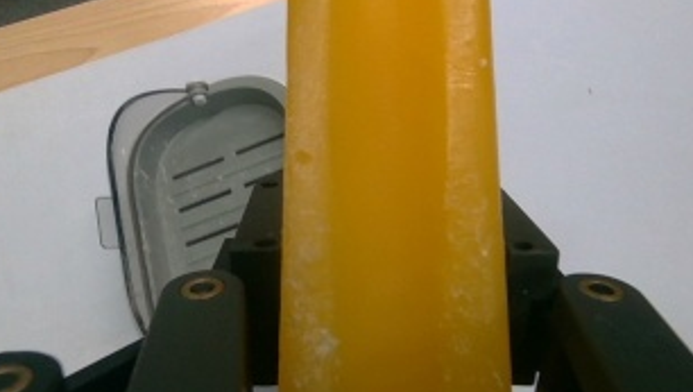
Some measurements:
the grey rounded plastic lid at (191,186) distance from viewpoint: 21.8 centimeters
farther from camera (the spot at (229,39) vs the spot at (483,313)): the spot at (229,39)
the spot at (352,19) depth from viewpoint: 8.1 centimeters
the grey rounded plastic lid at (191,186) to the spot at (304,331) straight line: 16.2 centimeters
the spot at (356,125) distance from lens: 7.8 centimeters
